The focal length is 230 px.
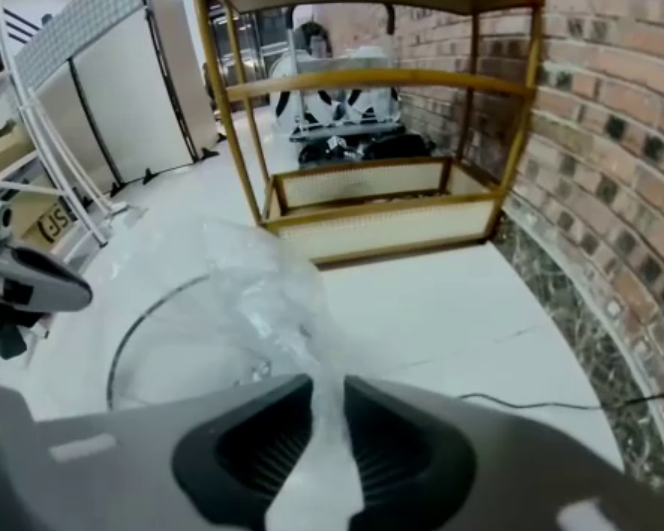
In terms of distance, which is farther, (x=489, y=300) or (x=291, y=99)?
(x=291, y=99)

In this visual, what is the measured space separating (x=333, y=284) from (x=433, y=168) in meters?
0.551

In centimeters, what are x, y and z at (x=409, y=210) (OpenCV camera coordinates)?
(18.5, -13.0, 51.9)

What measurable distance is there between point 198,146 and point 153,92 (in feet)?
1.851

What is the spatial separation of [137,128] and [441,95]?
6.969 ft

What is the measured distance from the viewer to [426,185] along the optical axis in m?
0.784

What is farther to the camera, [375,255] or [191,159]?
[191,159]

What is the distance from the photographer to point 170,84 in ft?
3.860

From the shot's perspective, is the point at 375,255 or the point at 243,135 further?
the point at 243,135

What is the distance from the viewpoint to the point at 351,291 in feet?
1.860

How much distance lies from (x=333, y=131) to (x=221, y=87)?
919mm

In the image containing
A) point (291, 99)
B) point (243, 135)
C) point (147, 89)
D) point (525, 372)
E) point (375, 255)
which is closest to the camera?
point (525, 372)

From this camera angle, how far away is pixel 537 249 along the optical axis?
0.472 metres

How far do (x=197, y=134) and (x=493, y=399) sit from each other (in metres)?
2.343

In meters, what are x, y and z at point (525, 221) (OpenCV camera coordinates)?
(0.530, -0.123, 0.511)

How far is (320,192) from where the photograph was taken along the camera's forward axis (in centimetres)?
75.2

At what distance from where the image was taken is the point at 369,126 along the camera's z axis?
112.3cm

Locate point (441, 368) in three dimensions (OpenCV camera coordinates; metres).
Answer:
(0.221, 0.206, 0.409)

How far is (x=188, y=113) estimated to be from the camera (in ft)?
4.714

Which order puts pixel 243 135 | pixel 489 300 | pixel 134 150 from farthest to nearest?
pixel 243 135 > pixel 134 150 > pixel 489 300

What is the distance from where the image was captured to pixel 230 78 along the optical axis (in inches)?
139.71

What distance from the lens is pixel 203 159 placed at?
1.677 meters

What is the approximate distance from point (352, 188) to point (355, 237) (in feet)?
0.938
